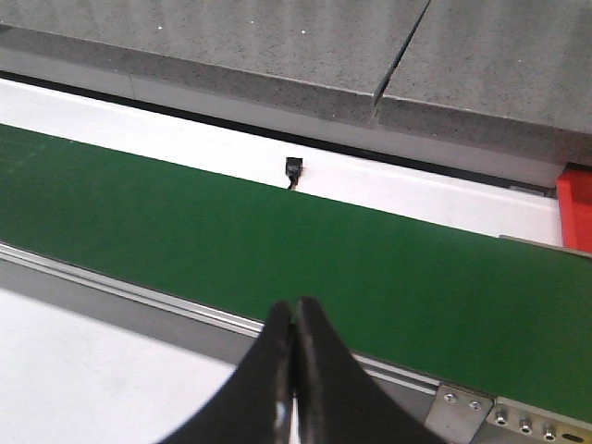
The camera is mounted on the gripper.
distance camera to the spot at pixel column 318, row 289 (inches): 13.7
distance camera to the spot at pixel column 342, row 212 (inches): 16.3
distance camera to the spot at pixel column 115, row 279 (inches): 14.0
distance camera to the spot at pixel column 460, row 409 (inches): 11.9
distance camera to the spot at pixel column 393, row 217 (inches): 16.0
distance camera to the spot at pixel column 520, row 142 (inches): 19.7
